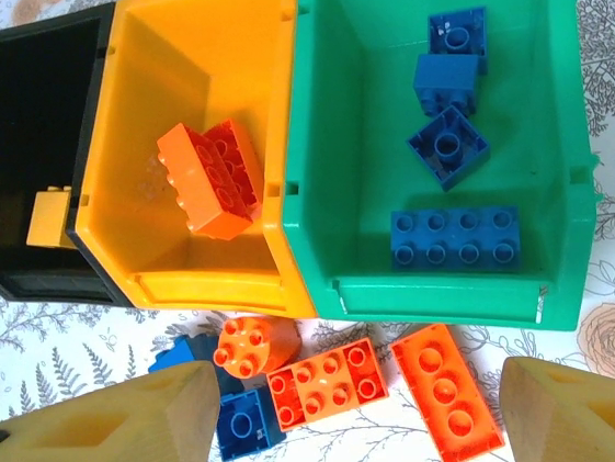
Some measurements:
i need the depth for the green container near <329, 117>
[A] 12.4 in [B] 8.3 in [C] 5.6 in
B
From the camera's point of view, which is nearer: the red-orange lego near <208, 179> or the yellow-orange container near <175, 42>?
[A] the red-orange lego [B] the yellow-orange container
A
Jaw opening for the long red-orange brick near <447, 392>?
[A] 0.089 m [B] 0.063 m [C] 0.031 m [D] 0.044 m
C
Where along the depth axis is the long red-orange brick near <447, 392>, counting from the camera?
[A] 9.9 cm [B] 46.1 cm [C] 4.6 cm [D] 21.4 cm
D
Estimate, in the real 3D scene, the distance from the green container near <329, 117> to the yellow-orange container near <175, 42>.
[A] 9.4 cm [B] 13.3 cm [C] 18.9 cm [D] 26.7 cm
B
